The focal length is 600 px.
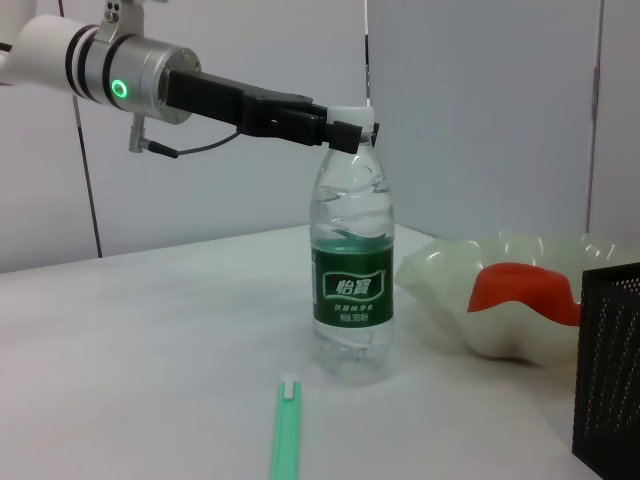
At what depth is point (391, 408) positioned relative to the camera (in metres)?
0.404

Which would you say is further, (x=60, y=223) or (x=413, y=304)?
(x=60, y=223)

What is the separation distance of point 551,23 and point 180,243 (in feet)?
1.779

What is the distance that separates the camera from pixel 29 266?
2.567 ft

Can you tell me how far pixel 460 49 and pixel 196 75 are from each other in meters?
0.395

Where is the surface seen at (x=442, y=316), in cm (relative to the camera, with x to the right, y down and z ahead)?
(8.9, 5.8, 46.7)

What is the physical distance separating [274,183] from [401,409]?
1.740ft

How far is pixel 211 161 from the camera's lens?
839mm

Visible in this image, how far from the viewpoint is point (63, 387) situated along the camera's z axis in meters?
0.453

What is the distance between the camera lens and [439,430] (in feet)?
1.240

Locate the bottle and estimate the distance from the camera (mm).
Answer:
(352, 270), 420 mm

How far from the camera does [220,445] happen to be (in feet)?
1.224

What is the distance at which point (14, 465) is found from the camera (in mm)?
363

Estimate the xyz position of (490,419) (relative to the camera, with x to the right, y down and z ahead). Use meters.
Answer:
(0.104, 0.113, 0.387)

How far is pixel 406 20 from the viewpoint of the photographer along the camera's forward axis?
786mm

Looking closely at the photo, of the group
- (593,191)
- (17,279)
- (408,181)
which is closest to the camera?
(593,191)

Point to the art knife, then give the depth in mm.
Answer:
(285, 430), 371 mm

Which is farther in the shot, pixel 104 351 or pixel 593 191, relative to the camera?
pixel 593 191

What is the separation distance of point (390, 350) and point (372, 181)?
0.492 ft
